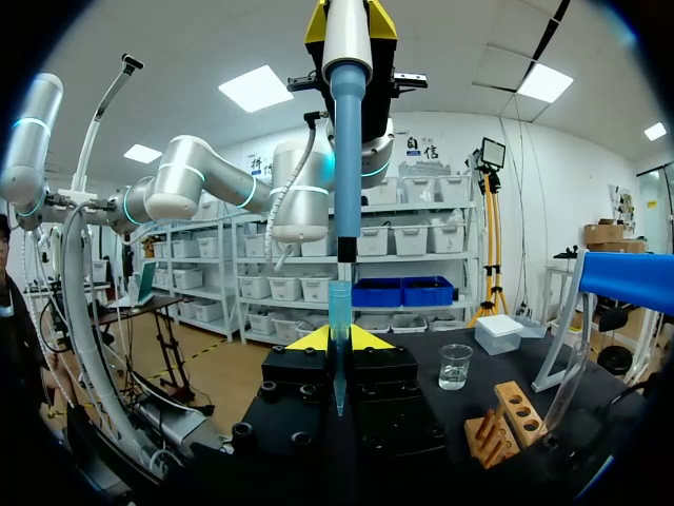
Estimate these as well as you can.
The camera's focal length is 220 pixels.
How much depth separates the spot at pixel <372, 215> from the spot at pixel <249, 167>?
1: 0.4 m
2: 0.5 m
2
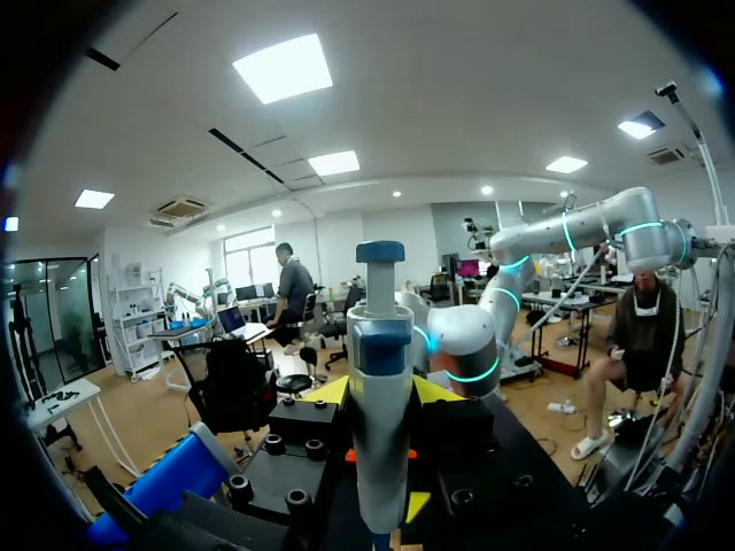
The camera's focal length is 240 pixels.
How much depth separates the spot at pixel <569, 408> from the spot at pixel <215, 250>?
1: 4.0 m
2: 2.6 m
1
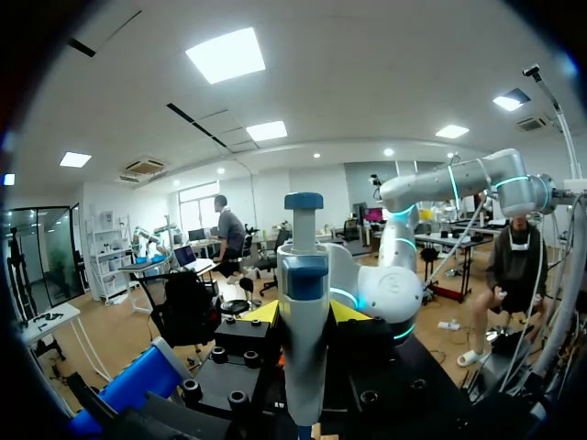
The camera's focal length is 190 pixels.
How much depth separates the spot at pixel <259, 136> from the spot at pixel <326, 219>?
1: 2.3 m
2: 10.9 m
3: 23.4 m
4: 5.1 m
1
